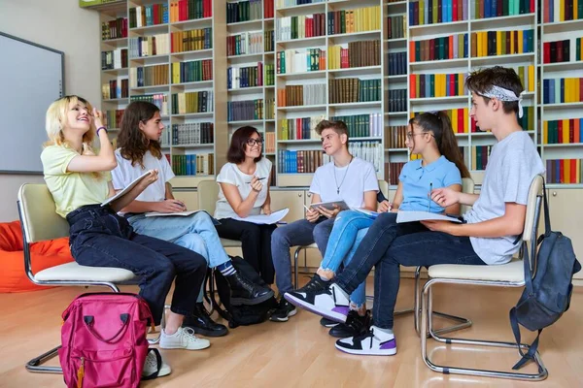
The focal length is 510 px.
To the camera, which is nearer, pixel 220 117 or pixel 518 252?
pixel 518 252

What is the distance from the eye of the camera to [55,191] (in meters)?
2.10

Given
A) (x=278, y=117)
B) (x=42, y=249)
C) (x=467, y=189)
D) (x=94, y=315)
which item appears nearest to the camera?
(x=94, y=315)

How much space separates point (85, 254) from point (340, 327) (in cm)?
124

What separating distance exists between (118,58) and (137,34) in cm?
34

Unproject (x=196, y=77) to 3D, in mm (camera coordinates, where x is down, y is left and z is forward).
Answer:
(-1145, 926, 4996)

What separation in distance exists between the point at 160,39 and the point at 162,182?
2.83m

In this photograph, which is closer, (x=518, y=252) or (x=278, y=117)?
(x=518, y=252)

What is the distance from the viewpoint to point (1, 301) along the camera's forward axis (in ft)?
10.8

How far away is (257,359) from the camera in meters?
2.13

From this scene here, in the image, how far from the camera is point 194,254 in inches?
85.7

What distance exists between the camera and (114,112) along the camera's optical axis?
548cm

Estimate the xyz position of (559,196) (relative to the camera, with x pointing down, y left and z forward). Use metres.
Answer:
(0.02, -1.96, 3.74)

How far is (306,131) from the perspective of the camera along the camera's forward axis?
470 centimetres

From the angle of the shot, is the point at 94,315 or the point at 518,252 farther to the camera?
the point at 518,252

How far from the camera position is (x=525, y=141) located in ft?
6.15

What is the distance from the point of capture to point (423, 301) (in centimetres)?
202

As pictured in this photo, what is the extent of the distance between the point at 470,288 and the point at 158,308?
2497 millimetres

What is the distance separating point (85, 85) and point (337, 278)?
13.4ft

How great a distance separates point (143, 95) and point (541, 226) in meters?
3.90

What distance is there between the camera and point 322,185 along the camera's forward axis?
3102mm

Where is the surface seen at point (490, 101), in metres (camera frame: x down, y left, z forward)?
(-0.36, -0.77, 1.98)

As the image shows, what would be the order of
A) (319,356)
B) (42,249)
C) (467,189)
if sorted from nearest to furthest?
(319,356)
(467,189)
(42,249)
